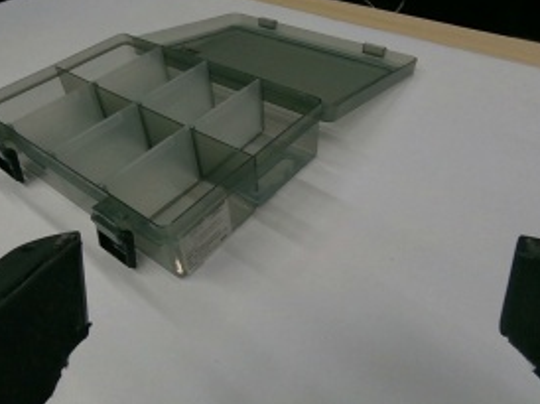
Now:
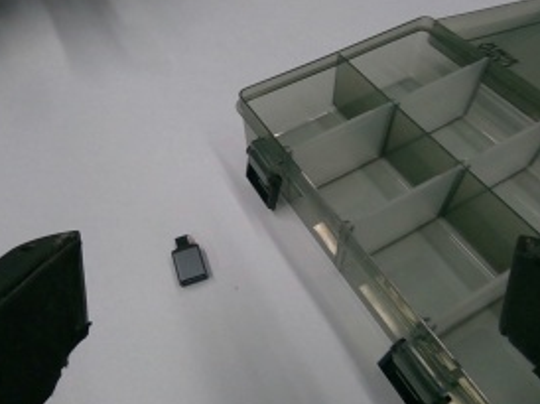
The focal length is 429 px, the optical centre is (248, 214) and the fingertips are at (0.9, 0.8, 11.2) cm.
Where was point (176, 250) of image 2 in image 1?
out of view
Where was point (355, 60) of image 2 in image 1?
[75, 70]
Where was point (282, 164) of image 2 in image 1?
[11, 138]
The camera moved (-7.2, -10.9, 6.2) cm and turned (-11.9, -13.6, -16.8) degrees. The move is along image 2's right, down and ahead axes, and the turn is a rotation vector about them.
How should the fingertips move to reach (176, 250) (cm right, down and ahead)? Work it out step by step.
In image 1: out of view, so can't triangulate
Depth by eye ≈ 21.5 cm
Right of the camera = (x − centre x) × depth / focal length = (176 − 248) × 21.5 / 429 = -3.6 cm
Down from the camera = (y − centre y) × depth / focal length = (250 − 214) × 21.5 / 429 = 1.8 cm
Offset = (right, down, depth) − fingertips = (-3.6, 1.8, 21.5) − (0.9, 0.8, 11.2) = (-4.5, 1.0, 10.3) cm
If I closed now, would that point be between the fingertips? no
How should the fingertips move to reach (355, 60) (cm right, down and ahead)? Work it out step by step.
In image 1: (75, 70)
Lens distortion: small
Corrected for the turn = (75, 70) rotated by (11.9, 13.6, 16.8) degrees = (236, -59)
Disparity in x = 236 − 355 = -119 px
Pixels from centre = 236 − 248 = -12 px
Depth = (focal length × move right − pixels from centre × move ahead) / disparity = (429 × (-7.2) − (-12) × 6.2) / (-119) = (-3088.8 − (-74.4)) / (-119) = -3014.4 / (-119) = 25.3 cm
Right of the camera = (x − centre x) × depth / focal length = (355 − 248) × 25.3 / 429 = 6.3 cm
Down from the camera = (y − centre y) × depth / focal length = (60 − 214) × 25.3 / 429 = -9.1 cm
Offset = (right, down, depth) − fingertips = (6.3, -9.1, 25.3) − (0.9, 0.8, 11.2) = (5.4, -9.9, 14.1) cm
If I closed now, would that point be between the fingertips? no
